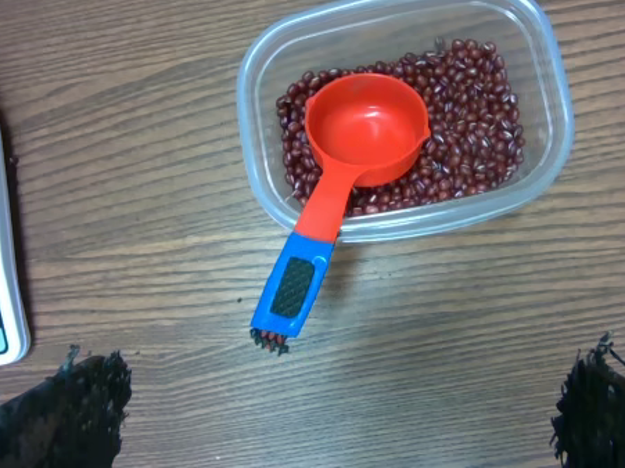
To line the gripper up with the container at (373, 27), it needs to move 1.1 centimetres right.
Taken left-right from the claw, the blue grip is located 2.1 centimetres left.
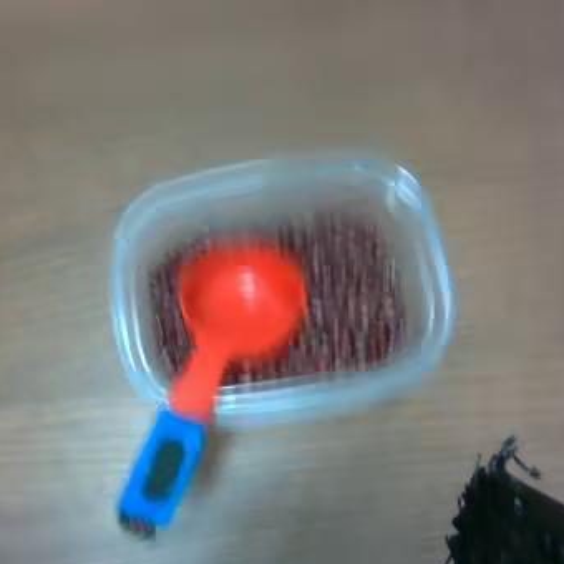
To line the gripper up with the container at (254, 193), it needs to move 2.4 centimetres right.
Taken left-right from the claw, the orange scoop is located 2.1 centimetres right.
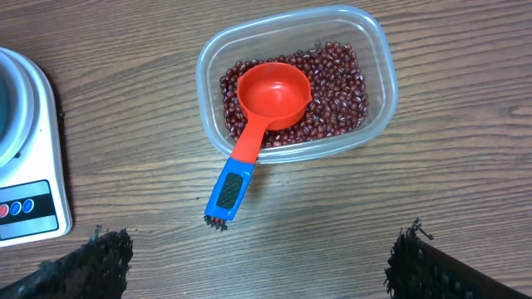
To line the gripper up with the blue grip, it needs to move 2.1 centimetres left.
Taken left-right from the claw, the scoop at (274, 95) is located 0.9 centimetres right.
